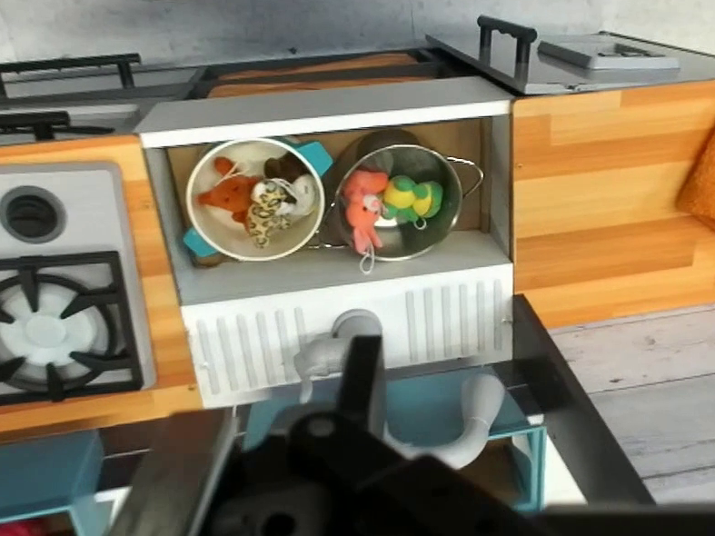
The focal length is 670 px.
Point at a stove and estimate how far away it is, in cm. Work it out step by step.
Pixel: (13, 325)
Endpoints: (8, 166), (17, 402)
Span in pixels = sqrt((17 - 8)^2 + (402 - 166)^2) = 236 px
True span: about 21.8 cm
Distance = focal length * true span / span in pixels = 670 * 21.8 / 236 = 61.9 cm
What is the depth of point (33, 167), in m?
0.55
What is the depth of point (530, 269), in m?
0.69
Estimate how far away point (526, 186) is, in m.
0.65
